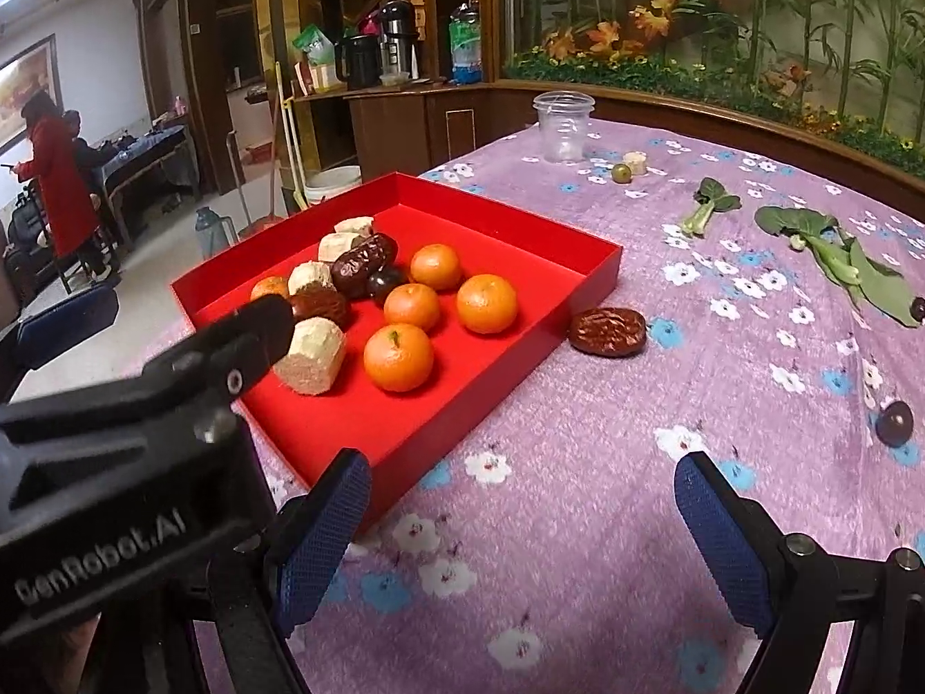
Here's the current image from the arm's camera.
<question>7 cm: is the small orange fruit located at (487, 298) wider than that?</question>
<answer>no</answer>
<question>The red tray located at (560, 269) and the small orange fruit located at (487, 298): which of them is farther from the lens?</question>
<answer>the red tray</answer>
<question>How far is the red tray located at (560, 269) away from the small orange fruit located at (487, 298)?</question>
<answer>8.9 cm</answer>
